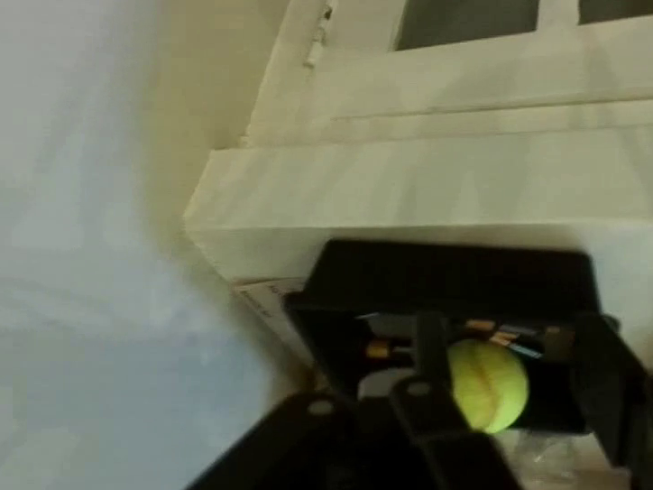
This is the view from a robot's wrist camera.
Operator: Tell me the distance between the camera and the black bin @ <455, 277>.
(A) 333mm
(B) 718mm
(C) 154mm
(D) 72mm
Robot: A
Operator: Estimate the distance from the camera to the yellow-green tennis ball @ <492, 388>.
(A) 813mm
(B) 391mm
(C) 188mm
Robot: B
Operator: What's the distance from my viewpoint to the spot at <400, 181>?
(A) 367mm
(B) 193mm
Robot: A
Operator: Does the spot at <510, 214> sit beyond the 800mm mark from the camera?
(A) No
(B) Yes
Robot: A
Operator: Let me know the depth of the spot at <395, 144>.
(A) 386mm
(B) 213mm
Robot: A
Operator: Estimate the real-world distance between the yellow-green tennis ball @ <492, 388> and the spot at <395, 144>.
(A) 158mm
(B) 227mm
Robot: A
